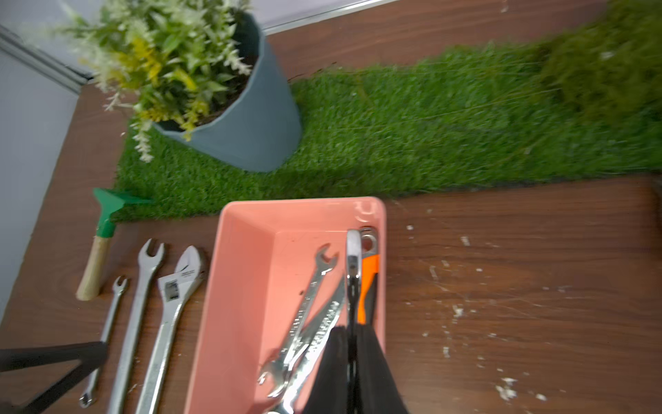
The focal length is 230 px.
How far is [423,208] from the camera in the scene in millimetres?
270

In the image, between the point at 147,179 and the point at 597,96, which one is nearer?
the point at 597,96

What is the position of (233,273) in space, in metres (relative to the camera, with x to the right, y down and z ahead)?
(-0.103, 0.061, 0.233)

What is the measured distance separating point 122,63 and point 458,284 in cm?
35.0

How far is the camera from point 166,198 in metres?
0.353

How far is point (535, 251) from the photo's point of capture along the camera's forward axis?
0.766 ft

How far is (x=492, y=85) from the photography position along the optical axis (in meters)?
0.278

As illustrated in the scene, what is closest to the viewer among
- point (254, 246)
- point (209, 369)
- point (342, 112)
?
point (209, 369)

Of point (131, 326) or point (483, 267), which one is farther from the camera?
point (131, 326)

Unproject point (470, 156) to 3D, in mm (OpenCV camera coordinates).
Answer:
(152, -54, 264)

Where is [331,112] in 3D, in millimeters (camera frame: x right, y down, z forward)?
(-7, -123, 322)

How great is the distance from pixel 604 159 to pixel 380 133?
0.748 ft

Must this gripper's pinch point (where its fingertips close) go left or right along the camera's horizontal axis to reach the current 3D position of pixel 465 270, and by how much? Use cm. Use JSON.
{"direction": "right", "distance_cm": 13.5}

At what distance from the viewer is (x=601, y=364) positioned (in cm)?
19.9

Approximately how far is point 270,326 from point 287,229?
10.7cm

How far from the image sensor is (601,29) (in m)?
0.223

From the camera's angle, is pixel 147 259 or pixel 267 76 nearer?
pixel 267 76

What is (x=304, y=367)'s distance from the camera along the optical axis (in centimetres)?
24.4

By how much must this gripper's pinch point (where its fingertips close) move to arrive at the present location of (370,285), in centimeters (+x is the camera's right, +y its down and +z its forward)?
(3.3, 2.2, 13.7)

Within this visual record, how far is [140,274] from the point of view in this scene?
0.329 metres

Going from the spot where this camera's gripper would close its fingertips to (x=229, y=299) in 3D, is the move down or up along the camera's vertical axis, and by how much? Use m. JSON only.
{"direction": "down", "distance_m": 0.033}

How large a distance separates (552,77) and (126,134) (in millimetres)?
658

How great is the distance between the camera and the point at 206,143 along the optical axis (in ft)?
0.718

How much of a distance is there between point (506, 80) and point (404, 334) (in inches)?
11.70

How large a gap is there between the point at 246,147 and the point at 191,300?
0.209 metres

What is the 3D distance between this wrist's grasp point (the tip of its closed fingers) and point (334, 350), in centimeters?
1.8

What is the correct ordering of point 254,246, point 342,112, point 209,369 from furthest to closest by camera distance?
point 342,112 → point 254,246 → point 209,369
